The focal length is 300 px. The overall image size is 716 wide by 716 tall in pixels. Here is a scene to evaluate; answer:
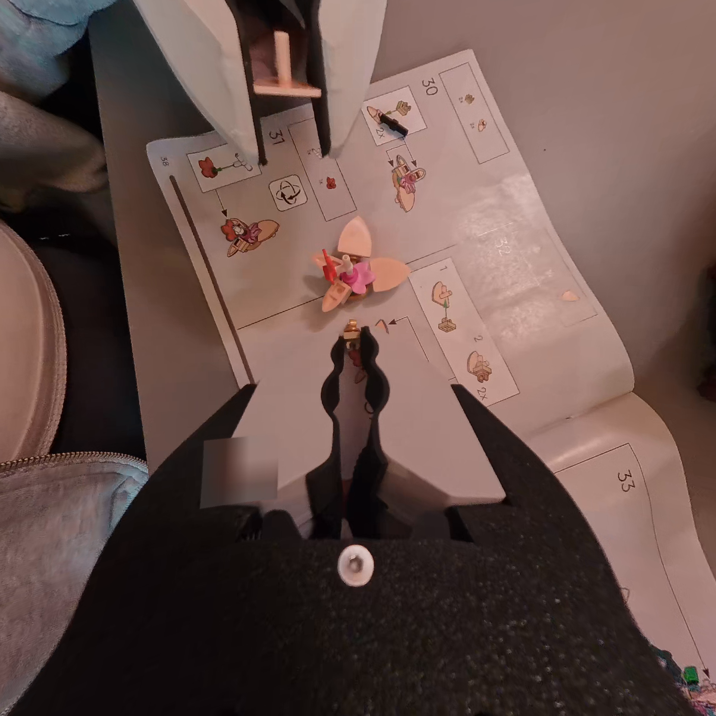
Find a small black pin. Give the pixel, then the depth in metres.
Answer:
(395,125), 0.156 metres

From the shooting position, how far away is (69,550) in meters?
0.166

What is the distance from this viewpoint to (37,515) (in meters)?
0.151

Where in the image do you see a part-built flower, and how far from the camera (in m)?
(350, 271), 0.133 m

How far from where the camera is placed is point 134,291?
0.488 ft

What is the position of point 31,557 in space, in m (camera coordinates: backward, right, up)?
(-0.150, -0.163, -0.100)

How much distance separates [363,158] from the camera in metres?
0.156

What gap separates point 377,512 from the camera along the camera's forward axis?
0.455ft

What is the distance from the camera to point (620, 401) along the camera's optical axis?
0.144 metres

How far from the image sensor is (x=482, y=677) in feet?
0.127

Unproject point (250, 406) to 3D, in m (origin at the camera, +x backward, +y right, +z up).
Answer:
(-0.086, -0.031, -0.014)

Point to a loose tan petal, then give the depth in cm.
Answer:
[569,296], 15.0 cm

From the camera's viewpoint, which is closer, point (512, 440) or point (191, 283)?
point (512, 440)

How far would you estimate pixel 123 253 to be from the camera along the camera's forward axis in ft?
0.493

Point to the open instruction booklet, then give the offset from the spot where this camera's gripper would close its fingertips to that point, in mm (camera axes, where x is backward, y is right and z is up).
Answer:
(503, 240), offset (-10, 76, 50)

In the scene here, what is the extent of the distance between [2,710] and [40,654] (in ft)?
0.066

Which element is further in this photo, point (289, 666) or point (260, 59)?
point (260, 59)

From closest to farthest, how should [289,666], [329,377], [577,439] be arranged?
[289,666] → [329,377] → [577,439]

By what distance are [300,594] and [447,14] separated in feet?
0.855

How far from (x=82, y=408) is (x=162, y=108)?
0.587ft

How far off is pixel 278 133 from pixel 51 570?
0.846 ft
